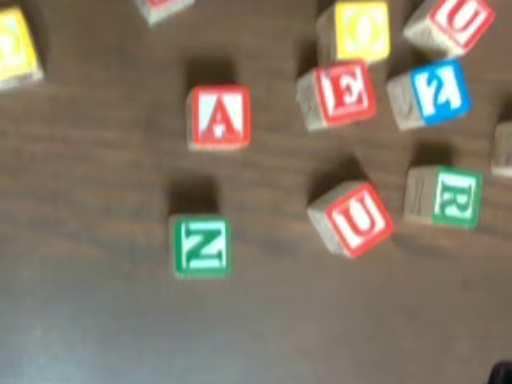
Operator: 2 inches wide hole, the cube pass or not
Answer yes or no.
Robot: Yes
